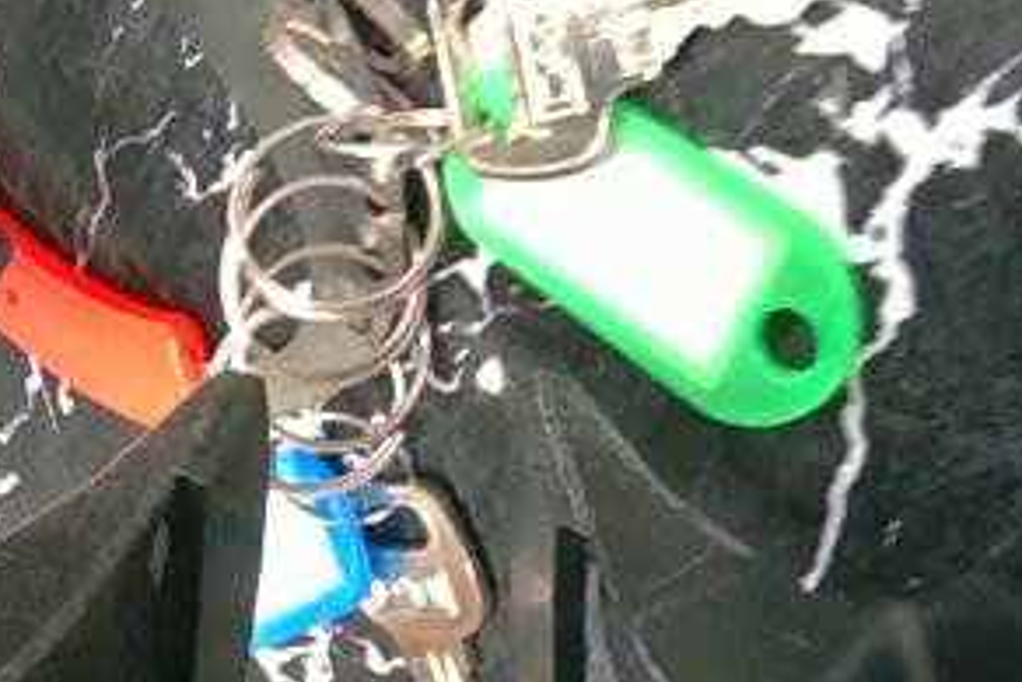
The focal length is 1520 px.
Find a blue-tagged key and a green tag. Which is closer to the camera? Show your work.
Blue-tagged key: at (316, 561), depth ≈ 19.2 cm
Green tag: at (656, 243), depth ≈ 14.1 cm
Depths: 14.1 < 19.2
Closer to the camera: green tag
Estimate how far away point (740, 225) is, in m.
0.137
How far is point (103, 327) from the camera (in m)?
0.210
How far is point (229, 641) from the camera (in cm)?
14.1
